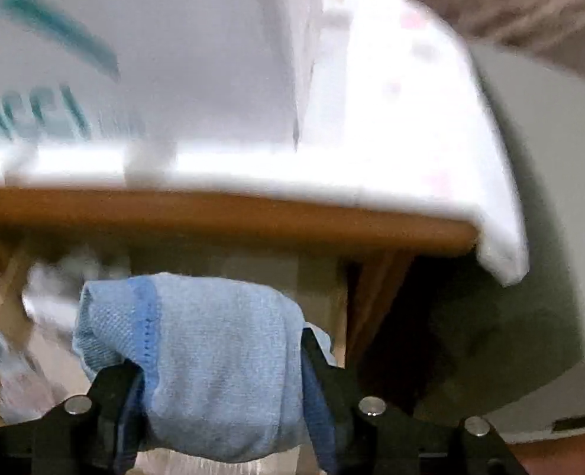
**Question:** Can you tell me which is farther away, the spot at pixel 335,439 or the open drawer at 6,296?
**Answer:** The open drawer at 6,296.

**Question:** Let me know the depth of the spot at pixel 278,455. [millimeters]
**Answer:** Around 284 millimetres.

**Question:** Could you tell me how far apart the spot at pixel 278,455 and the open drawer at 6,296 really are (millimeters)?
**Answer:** Around 330 millimetres.

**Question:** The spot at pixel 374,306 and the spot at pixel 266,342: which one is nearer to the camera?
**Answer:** The spot at pixel 266,342.

